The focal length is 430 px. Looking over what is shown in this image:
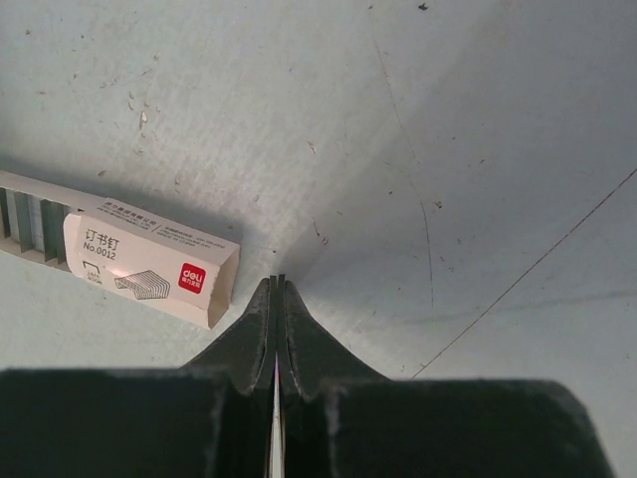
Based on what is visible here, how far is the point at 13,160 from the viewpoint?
0.161 metres

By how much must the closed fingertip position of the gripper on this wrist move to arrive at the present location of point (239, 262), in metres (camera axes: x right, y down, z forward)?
(-0.014, -0.008, 0.006)

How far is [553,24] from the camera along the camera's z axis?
4.26 inches

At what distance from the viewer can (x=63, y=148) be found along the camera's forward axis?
15.4 centimetres

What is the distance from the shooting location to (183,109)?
137mm

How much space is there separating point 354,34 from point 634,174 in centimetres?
8.1

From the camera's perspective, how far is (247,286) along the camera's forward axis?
0.157 meters

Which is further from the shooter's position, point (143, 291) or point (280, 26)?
point (143, 291)

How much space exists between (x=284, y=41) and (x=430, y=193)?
61mm

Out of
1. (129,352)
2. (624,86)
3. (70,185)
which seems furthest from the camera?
(129,352)

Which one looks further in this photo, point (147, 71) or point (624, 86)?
point (147, 71)

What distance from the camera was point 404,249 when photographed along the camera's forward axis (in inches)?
5.44

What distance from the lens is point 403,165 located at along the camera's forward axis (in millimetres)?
129

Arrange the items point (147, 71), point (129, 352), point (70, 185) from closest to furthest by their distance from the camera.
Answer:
point (147, 71) < point (70, 185) < point (129, 352)

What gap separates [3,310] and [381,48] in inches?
8.18

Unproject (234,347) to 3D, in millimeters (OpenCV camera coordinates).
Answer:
(-17, 22, 85)

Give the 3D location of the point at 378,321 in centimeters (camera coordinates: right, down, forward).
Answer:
(2.0, 2.8, 15.0)

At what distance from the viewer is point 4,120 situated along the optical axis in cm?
15.5

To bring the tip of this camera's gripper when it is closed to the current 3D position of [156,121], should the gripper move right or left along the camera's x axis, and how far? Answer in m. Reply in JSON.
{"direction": "left", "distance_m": 0.040}

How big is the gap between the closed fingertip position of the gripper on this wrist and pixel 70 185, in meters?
0.091

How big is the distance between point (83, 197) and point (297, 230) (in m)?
0.082

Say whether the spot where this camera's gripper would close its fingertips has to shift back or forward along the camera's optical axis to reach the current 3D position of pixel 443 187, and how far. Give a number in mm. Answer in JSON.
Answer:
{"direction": "back", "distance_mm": 20}

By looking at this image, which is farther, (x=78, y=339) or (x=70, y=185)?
(x=78, y=339)

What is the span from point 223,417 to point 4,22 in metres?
0.172

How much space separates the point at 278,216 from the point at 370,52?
0.058 m

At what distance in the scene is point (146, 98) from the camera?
13.9 centimetres

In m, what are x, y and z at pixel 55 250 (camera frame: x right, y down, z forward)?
(-0.104, 0.005, 0.160)
